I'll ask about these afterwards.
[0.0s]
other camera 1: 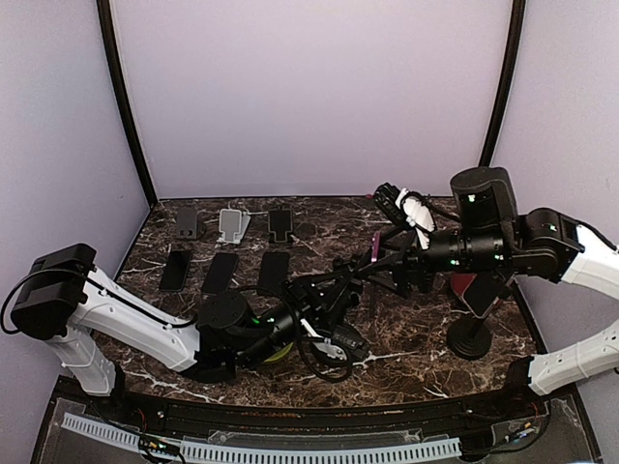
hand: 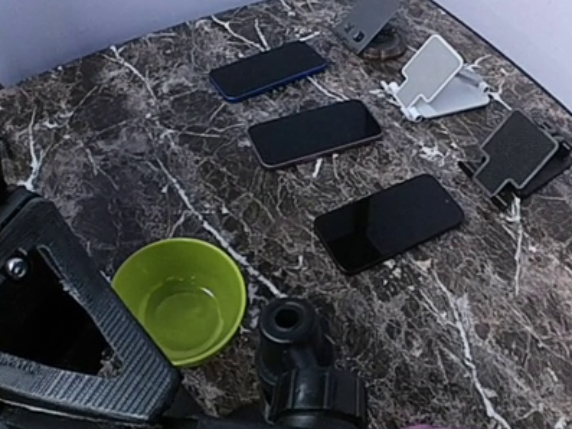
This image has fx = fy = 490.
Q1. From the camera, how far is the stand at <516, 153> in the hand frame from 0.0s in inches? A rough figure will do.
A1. 19 inches, roughly.

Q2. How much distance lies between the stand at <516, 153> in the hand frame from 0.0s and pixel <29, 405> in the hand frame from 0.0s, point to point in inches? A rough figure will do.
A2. Roughly 20 inches.

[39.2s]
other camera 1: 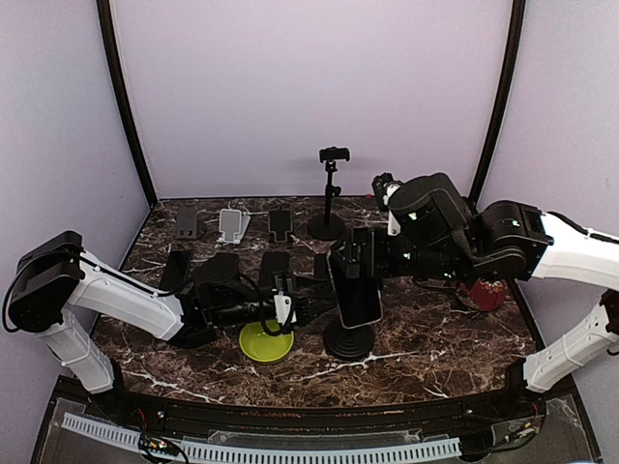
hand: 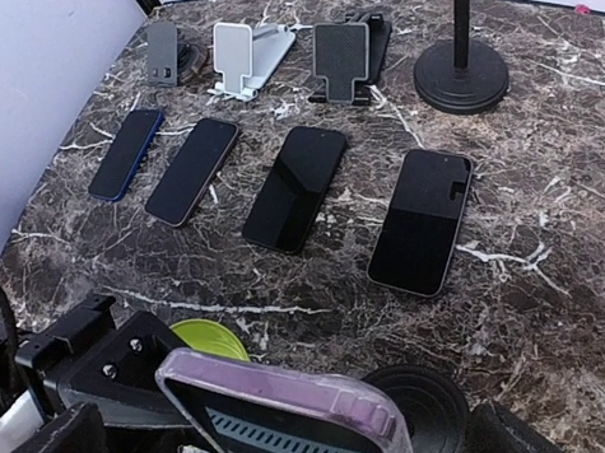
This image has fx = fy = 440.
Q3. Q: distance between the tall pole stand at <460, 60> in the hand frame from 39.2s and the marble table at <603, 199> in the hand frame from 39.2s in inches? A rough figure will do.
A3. Just about 8 inches.

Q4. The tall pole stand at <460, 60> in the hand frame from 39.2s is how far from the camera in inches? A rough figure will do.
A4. Around 17 inches.

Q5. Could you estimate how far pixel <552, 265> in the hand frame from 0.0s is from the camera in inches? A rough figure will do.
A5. About 18 inches.

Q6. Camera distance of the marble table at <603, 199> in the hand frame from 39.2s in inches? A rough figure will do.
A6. Looks like 14 inches.

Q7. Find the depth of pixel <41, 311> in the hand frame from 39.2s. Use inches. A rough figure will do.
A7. About 20 inches.

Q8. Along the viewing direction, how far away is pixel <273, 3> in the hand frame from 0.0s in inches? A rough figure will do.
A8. About 29 inches from the camera.

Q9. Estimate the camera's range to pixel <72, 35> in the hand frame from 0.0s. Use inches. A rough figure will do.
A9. Maybe 27 inches.

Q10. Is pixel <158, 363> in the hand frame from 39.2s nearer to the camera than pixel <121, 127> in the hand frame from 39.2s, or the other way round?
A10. pixel <158, 363> in the hand frame from 39.2s

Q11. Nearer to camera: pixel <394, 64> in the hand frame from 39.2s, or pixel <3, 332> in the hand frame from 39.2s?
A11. Pixel <3, 332> in the hand frame from 39.2s is closer.

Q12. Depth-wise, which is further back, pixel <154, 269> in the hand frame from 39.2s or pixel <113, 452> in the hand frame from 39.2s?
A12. Pixel <154, 269> in the hand frame from 39.2s sits farther back.

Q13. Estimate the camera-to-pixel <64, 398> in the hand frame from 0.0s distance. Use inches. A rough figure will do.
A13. 4 inches.

